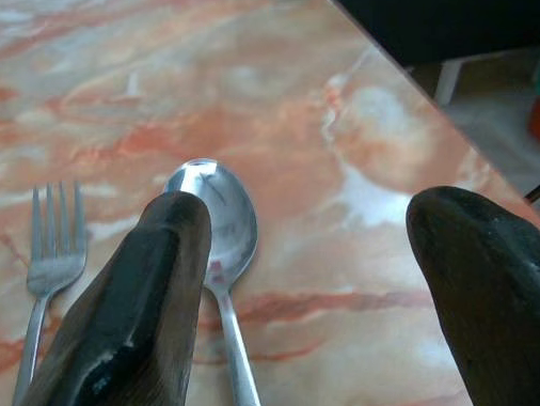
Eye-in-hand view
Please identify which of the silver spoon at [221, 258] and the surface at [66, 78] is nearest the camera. That's the silver spoon at [221, 258].
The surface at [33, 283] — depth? The camera is 16.4 centimeters from the surface at [33, 283].
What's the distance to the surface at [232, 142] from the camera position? Around 22.7 centimeters.
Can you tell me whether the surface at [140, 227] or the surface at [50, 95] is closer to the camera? The surface at [140, 227], it seems.
